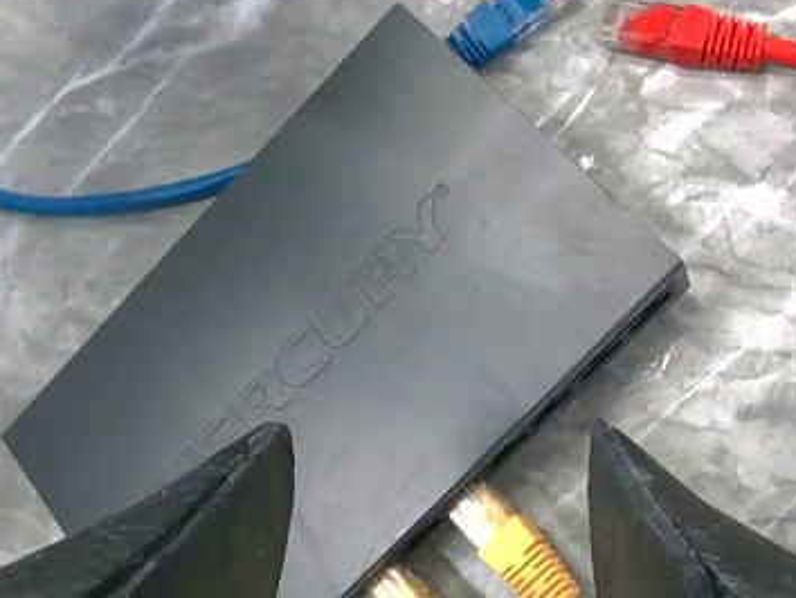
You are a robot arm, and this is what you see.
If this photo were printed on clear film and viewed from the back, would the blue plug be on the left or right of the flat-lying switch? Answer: Left.
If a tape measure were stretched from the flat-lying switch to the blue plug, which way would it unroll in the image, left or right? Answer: Right.
